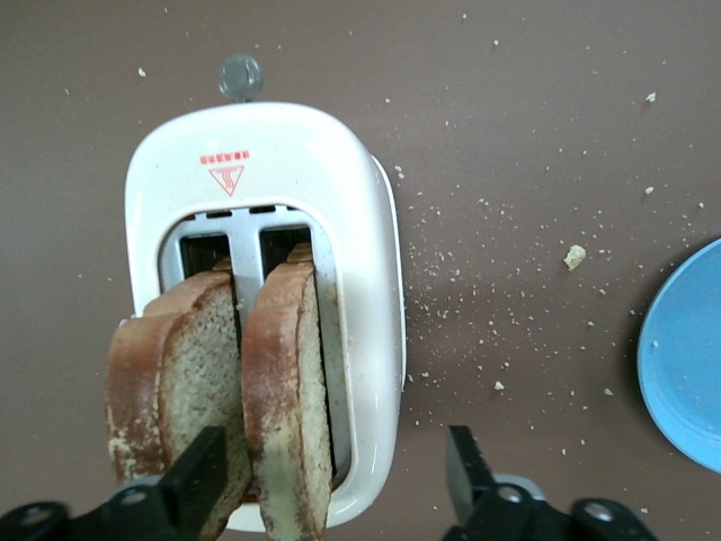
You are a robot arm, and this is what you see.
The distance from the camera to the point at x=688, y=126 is 13.0 inches.
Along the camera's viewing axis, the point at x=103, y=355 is 15.9 inches out.
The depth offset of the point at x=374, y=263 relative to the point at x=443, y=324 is -6.1 inches.
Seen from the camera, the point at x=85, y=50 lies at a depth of 14.6 inches.
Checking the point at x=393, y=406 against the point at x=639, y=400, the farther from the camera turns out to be the point at x=639, y=400.
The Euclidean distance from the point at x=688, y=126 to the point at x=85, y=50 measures 19.5 inches.
